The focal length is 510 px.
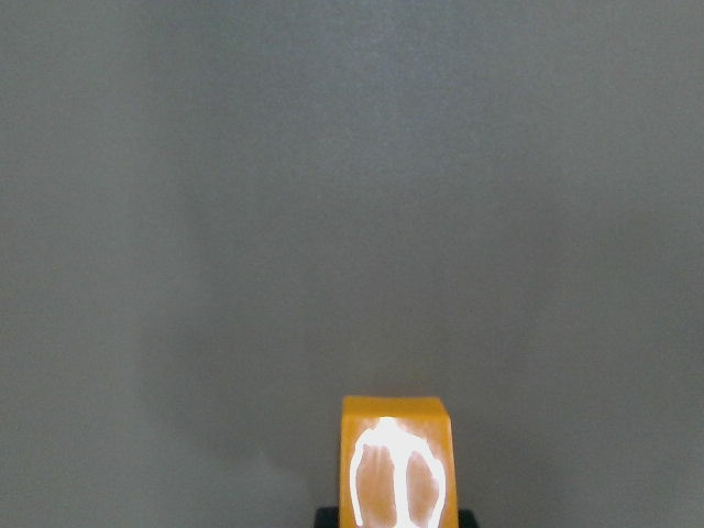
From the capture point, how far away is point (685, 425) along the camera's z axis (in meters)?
0.171

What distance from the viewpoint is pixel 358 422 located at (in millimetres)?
142

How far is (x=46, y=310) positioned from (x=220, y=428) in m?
0.073

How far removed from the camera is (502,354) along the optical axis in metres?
0.172

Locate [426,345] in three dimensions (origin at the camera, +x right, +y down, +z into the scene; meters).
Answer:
(0.025, 0.028, 0.173)

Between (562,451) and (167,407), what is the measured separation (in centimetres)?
13.6

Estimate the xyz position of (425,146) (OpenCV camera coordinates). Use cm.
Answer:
(2.4, -3.9, 17.1)

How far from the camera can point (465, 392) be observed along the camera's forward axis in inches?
6.80

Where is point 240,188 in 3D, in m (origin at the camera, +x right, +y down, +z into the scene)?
(-0.038, -0.025, 0.173)

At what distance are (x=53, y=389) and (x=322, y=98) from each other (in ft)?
0.450

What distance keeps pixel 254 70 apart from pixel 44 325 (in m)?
0.114

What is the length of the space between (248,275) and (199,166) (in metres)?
0.041

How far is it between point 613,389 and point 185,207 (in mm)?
158

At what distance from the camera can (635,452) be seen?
17.2 centimetres

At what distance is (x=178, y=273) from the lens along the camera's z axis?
17.4 centimetres

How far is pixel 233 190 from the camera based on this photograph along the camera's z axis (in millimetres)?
173

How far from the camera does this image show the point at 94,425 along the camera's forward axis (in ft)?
0.579

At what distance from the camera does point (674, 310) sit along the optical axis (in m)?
0.170
